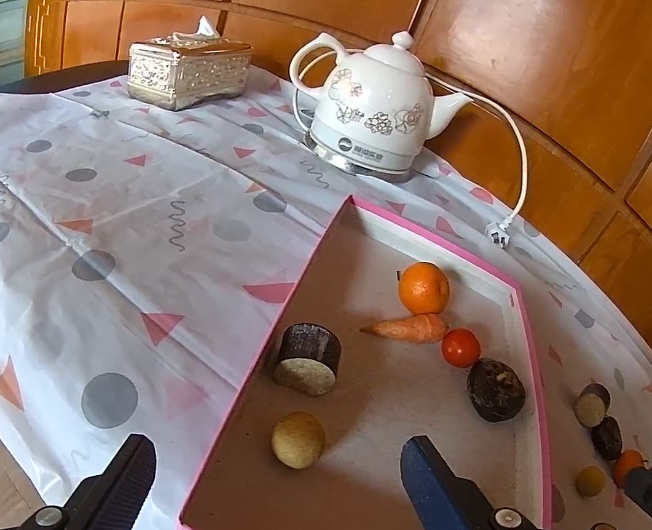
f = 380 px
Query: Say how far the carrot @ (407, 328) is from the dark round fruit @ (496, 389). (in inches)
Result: 2.9 inches
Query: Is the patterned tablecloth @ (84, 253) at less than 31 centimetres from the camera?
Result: yes
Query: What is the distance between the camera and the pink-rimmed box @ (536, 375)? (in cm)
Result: 24.3 centimetres
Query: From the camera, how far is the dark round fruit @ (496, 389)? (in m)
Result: 0.222 metres
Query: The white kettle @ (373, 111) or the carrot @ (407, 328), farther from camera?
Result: the white kettle
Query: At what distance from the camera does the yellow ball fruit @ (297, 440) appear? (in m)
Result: 0.151 metres
